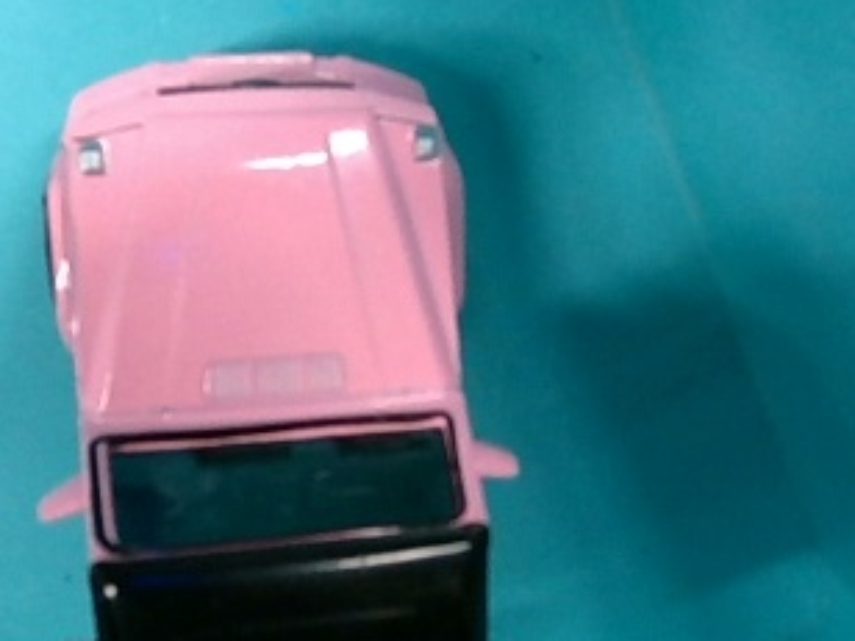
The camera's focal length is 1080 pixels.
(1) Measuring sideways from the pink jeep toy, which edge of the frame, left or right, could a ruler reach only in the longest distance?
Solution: right
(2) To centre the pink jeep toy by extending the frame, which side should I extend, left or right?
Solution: left
